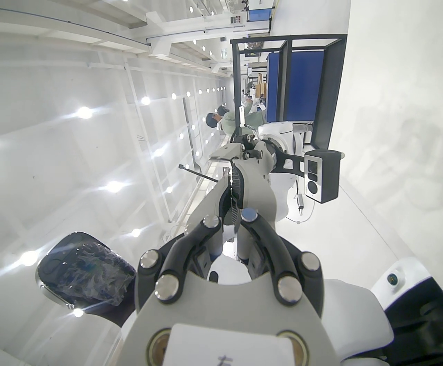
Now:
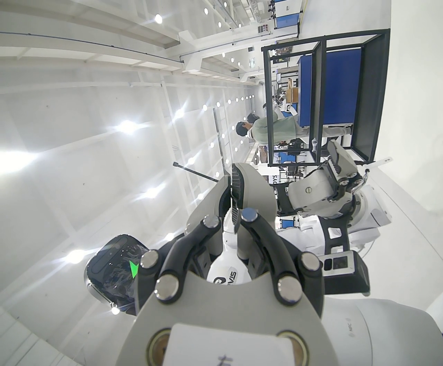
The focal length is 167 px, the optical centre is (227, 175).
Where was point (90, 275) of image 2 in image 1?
[42, 276]
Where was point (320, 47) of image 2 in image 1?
[286, 46]
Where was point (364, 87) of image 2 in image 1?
[323, 88]
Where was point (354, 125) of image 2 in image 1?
[315, 123]
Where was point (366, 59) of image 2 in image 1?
[328, 61]
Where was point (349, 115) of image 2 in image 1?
[310, 113]
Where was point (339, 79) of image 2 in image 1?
[302, 79]
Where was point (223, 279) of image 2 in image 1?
hidden
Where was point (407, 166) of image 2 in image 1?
[353, 161]
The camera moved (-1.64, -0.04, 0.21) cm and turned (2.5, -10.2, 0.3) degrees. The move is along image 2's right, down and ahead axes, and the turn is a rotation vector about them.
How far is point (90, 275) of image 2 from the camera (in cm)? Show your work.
In image 1: (42, 276)
Lens distortion: too large to triangulate
Depth by eye ~ 38.5 cm
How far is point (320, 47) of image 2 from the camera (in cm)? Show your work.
In image 1: (286, 46)
Lens distortion: too large to triangulate
Depth by eye ~ 96.8 cm
